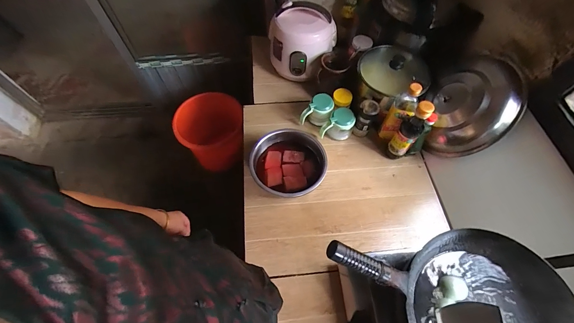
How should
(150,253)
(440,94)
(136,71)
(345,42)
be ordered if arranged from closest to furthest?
(150,253)
(440,94)
(345,42)
(136,71)

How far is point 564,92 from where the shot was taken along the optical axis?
23.65 inches

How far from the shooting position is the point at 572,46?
58.2 cm

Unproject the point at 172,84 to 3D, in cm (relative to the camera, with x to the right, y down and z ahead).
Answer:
(-61.0, -41.1, 142.1)

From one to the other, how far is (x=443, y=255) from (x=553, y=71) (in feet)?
1.654

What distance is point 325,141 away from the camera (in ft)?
2.952

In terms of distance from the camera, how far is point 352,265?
443 mm

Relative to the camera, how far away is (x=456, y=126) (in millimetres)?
757

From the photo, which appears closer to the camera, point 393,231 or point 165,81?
point 393,231

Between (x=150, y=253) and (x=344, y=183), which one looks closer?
(x=150, y=253)

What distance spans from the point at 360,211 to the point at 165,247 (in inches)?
25.02

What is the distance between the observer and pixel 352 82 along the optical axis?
863 mm

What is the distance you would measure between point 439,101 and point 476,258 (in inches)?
18.44

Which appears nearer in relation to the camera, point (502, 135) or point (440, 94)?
point (502, 135)

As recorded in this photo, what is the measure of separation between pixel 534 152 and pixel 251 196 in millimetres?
740

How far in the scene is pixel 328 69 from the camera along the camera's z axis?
88.0 cm

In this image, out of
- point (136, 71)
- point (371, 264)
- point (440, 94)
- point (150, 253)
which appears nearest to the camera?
point (150, 253)

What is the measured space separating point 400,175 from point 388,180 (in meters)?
0.043

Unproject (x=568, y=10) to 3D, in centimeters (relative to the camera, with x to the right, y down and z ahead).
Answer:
(60.9, -32.6, 57.6)

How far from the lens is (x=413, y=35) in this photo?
82.8cm

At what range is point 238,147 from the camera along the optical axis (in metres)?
1.271

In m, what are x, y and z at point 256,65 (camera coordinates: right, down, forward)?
(-0.119, -0.368, 1.025)

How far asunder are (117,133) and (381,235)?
1.682 metres
